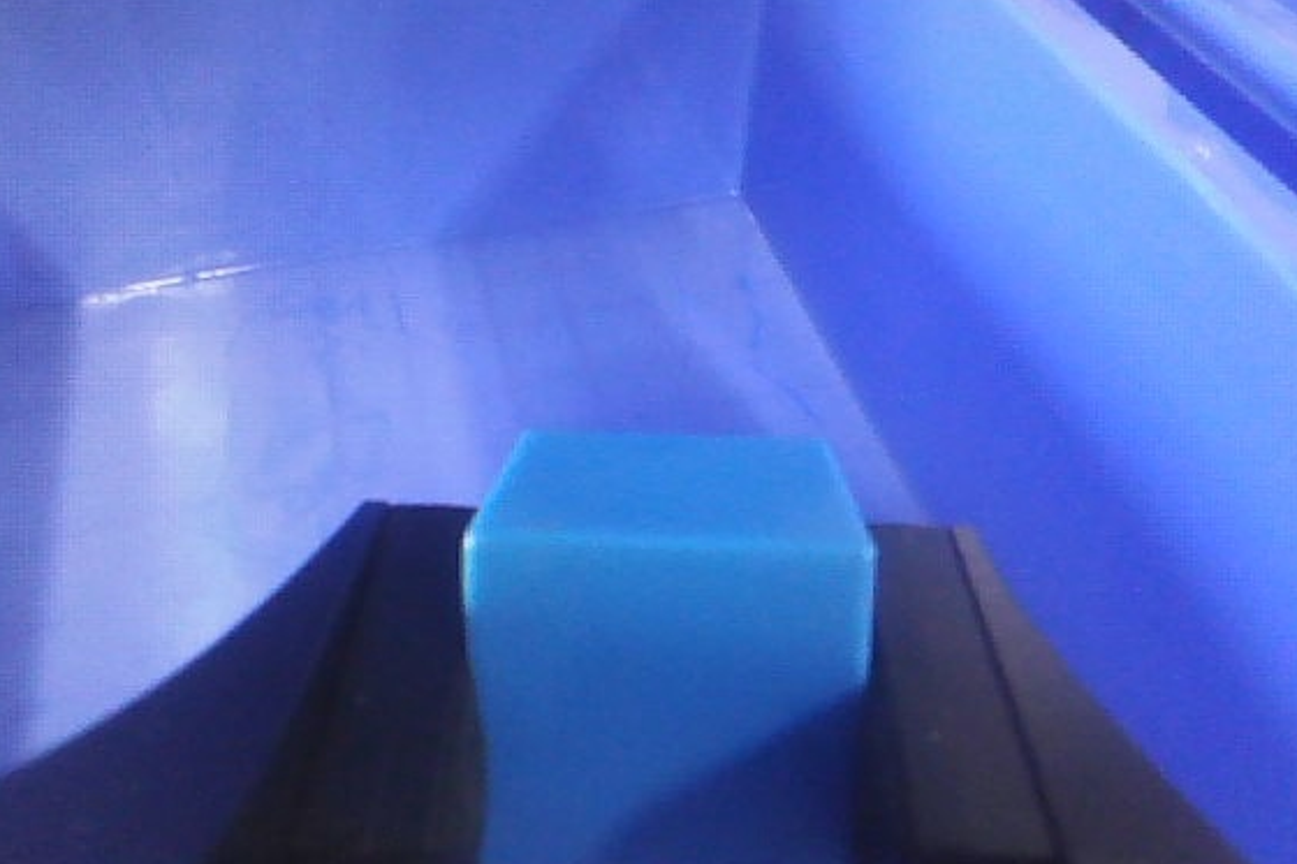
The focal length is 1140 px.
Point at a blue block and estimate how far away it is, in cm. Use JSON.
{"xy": [668, 587], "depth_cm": 9.0}
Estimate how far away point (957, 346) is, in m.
0.33
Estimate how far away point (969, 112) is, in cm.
30.2
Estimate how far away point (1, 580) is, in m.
0.35
